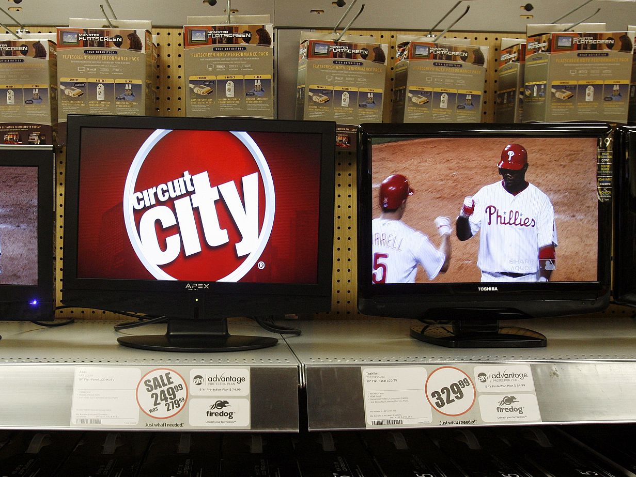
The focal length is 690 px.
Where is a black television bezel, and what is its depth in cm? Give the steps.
Location: (176, 289)
Edge pixels: (65, 234), (330, 242)
Apparent size = sqrt((330 - 65)**2 + (242 - 234)**2) = 265 px
Real size ~ 48.9 cm
Distance from the camera = focal length * real size / apparent size = 690 * 48.9 / 265 = 127.3 cm
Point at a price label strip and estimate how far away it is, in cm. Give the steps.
Location: (161, 398)
Edge pixels: (74, 398), (249, 398)
Apparent size = 249 - 74 = 175 px
Real size ~ 26.7 cm
Distance from the camera = focal length * real size / apparent size = 690 * 26.7 / 175 = 105.3 cm
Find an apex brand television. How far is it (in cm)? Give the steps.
Location: (200, 221)
Edge pixels: (65, 219), (331, 227)
Apparent size = sqrt((331 - 65)**2 + (227 - 219)**2) = 266 px
Real size ~ 49.0 cm
Distance from the camera = focal length * real size / apparent size = 690 * 49.0 / 266 = 127.1 cm
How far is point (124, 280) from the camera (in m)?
1.265
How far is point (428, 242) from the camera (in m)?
1.282
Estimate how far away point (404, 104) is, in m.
1.496
